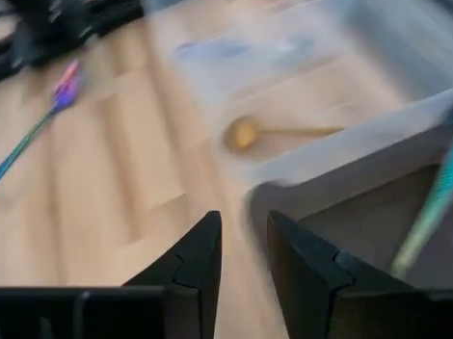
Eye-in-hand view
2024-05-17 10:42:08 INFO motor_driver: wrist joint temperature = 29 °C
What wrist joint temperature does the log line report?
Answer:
29 °C
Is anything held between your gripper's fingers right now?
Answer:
No, the gripper's fingers are open with nothing between them.
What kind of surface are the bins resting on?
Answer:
A light wooden tabletop
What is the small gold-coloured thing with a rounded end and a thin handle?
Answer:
A gold spoon
Looking down from my wrist, is the teal-handled spoon at x=443, y=198 off to my left? Return a boolean.
Answer:
False
